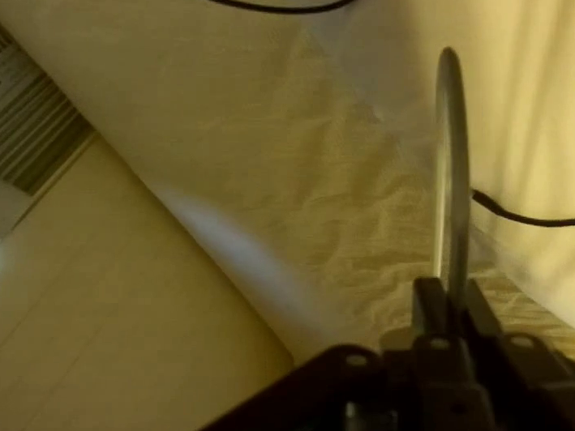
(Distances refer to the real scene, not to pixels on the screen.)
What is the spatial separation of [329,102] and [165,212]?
2.728ft

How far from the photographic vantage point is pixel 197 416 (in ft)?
5.59

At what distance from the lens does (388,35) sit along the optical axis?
42.4cm

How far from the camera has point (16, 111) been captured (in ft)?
3.99

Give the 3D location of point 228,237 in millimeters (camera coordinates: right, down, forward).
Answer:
(-132, 51, 1360)

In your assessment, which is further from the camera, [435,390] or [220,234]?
[220,234]

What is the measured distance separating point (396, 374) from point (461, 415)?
30 mm

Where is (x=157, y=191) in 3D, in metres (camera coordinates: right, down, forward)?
(-0.284, -0.052, 1.353)

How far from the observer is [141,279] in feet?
4.96

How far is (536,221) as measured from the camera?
17.73 inches

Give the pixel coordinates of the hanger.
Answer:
(456,175)

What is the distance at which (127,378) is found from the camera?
1504mm

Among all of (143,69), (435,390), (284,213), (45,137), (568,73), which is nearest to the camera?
(435,390)

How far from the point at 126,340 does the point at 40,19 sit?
31.33 inches

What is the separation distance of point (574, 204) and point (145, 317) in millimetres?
1275

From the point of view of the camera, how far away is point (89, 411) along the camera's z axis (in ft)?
4.70

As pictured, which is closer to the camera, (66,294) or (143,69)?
(143,69)

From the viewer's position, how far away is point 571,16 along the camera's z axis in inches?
13.01
